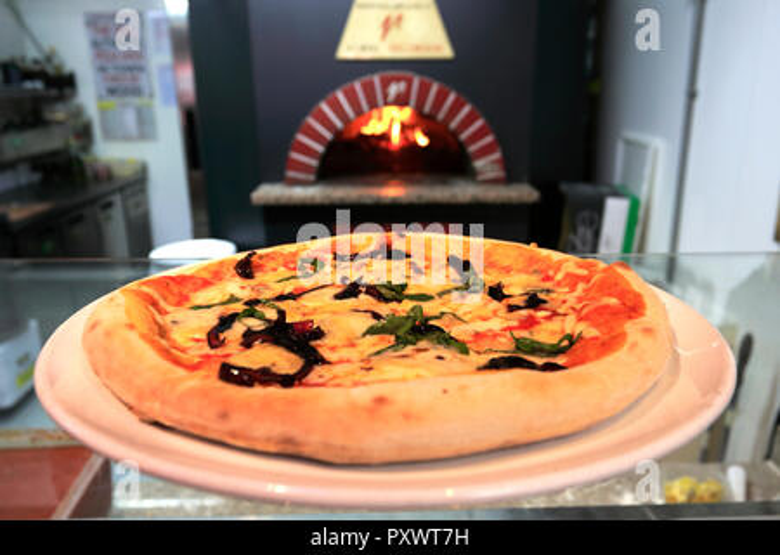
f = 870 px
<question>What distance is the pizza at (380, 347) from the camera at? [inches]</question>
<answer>approximately 19.4 in</answer>
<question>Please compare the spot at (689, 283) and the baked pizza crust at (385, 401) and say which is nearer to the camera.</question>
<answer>the baked pizza crust at (385, 401)</answer>
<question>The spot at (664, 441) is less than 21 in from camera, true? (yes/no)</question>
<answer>yes</answer>
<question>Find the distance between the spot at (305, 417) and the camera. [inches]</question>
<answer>approximately 15.8 in</answer>
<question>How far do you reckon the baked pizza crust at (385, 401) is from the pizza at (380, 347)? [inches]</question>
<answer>approximately 3.2 in</answer>
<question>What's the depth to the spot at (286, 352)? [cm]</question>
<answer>approximately 47.6 cm</answer>
